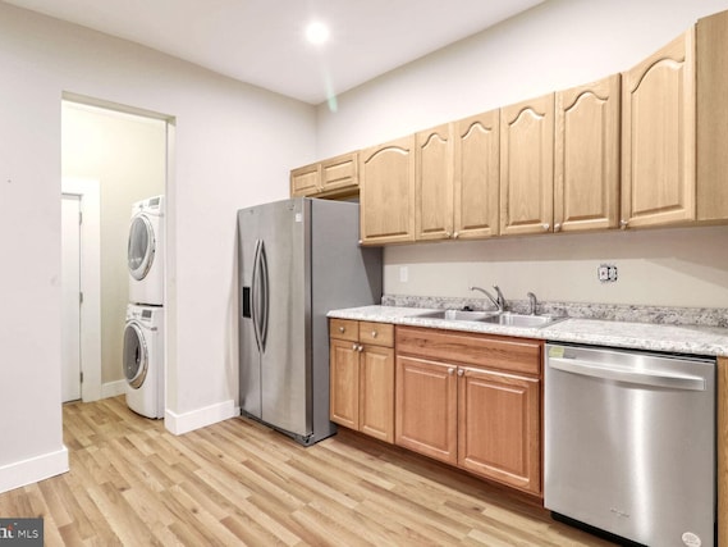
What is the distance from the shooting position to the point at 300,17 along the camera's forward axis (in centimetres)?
263

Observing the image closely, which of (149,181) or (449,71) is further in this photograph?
(149,181)

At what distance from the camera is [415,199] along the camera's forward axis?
9.39 feet

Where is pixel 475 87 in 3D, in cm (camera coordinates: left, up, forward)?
(-79, 131, 286)

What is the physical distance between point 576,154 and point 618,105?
280 mm

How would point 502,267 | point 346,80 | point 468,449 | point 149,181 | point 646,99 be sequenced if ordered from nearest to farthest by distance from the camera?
point 646,99
point 468,449
point 502,267
point 346,80
point 149,181

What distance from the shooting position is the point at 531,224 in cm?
232

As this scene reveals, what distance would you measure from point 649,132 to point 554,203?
52 centimetres

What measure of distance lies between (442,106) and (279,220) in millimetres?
1496

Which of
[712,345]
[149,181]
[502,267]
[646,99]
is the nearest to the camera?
[712,345]

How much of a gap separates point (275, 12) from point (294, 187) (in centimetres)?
150

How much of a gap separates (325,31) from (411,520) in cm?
304

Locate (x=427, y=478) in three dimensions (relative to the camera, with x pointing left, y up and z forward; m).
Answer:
(-0.38, -1.23, 2.43)

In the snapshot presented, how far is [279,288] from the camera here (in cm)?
304

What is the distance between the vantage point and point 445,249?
3063 mm

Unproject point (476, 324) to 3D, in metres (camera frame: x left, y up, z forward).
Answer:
(-0.61, -0.28, 2.21)

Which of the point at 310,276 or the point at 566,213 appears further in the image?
the point at 310,276

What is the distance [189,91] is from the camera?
320cm

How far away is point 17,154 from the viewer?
7.91 feet

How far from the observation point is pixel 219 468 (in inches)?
101

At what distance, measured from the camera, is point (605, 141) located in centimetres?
204

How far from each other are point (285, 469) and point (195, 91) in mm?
2890
